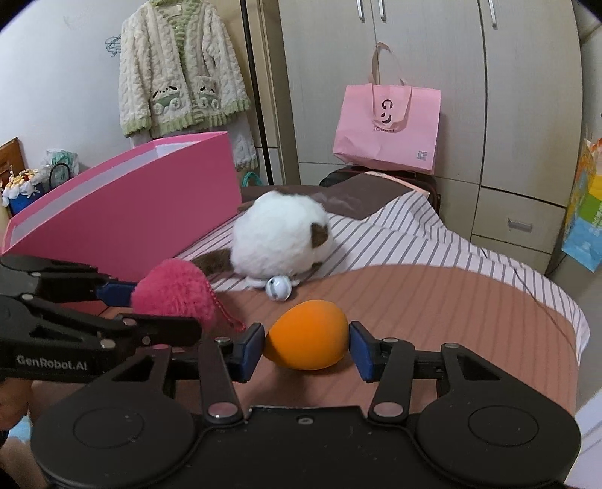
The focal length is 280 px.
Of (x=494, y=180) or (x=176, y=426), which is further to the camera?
(x=494, y=180)

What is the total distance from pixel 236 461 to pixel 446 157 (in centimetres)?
95.0

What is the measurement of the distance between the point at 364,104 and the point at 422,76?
8.37 inches

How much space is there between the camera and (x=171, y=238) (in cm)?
27.9

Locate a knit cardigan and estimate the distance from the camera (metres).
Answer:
[181,72], 0.826 metres

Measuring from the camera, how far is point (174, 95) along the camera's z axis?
84.1cm

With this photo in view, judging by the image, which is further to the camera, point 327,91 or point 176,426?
point 327,91

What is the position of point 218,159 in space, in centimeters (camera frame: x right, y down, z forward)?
(-10.1, -12.5, 30.2)

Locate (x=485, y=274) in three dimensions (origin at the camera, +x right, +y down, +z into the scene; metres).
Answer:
(0.165, 0.008, 0.218)

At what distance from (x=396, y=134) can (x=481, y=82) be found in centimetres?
34.0

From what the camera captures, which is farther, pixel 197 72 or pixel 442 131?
pixel 197 72

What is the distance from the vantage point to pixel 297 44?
77.6cm

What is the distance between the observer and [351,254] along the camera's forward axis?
0.261 meters

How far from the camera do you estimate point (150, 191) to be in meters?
0.240

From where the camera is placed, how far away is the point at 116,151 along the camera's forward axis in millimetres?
1232

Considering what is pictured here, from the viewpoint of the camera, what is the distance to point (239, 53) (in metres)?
0.944

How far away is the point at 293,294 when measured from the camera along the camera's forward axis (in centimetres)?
22.4

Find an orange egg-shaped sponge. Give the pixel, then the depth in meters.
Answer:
(307, 335), 0.130 meters

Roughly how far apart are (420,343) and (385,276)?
73 mm
